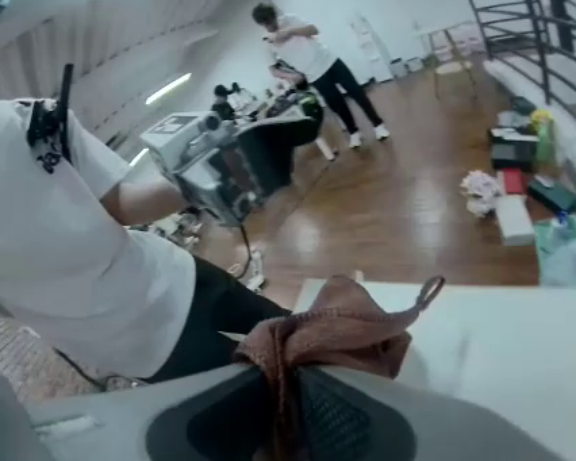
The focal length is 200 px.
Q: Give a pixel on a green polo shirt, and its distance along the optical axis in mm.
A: I don't see the green polo shirt anywhere in the frame.
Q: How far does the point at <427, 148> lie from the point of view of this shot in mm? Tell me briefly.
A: About 1525 millimeters.
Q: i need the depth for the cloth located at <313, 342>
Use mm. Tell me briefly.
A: 93 millimeters, roughly.
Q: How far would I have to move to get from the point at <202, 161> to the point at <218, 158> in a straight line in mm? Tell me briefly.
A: Around 20 millimeters.
